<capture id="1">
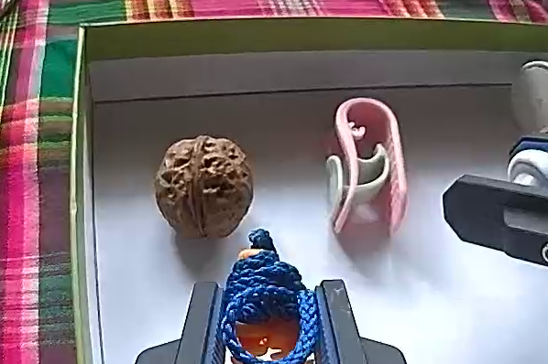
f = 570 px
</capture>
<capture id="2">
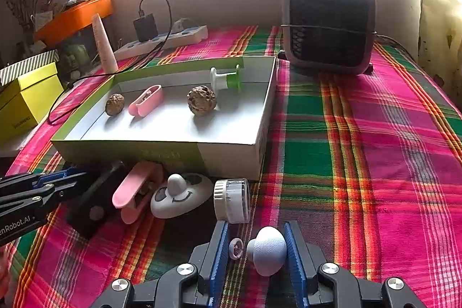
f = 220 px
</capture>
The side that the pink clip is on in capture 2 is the left.
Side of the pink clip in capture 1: right.
